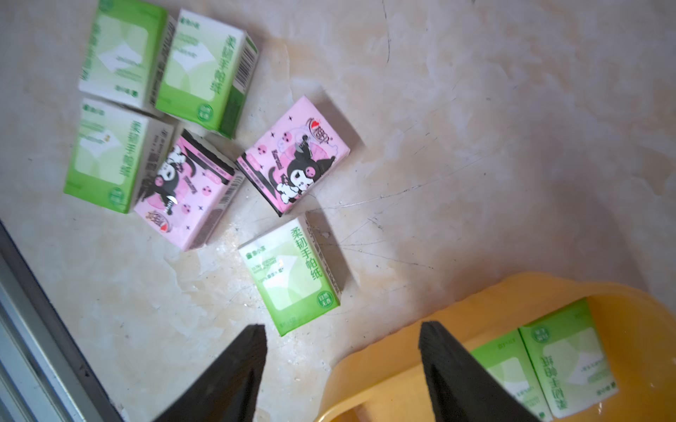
Planning a pinch grasp on the pink cartoon pack near (299, 150): how wide is it? Roughly is fine.
0.07 m
What distance is the pink cartoon pack near (299, 150) from the camera at? Roughly is fine.
0.18 m
